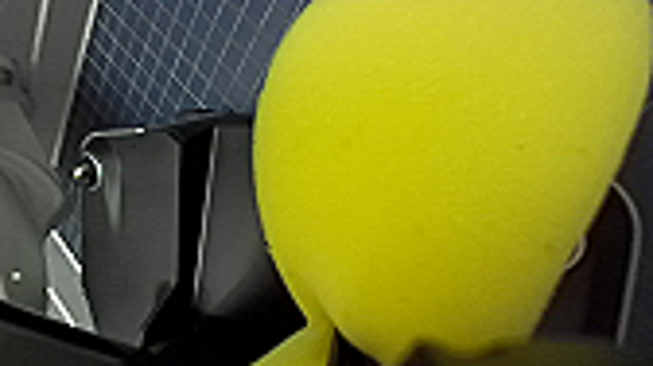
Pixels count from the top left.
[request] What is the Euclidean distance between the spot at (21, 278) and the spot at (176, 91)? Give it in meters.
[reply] Approx. 0.445 m.
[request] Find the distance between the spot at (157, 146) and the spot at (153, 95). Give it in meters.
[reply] Approx. 0.447 m.
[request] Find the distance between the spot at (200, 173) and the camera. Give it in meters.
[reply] Approx. 0.429 m.
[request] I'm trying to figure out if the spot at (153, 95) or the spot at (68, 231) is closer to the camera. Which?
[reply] The spot at (153, 95).
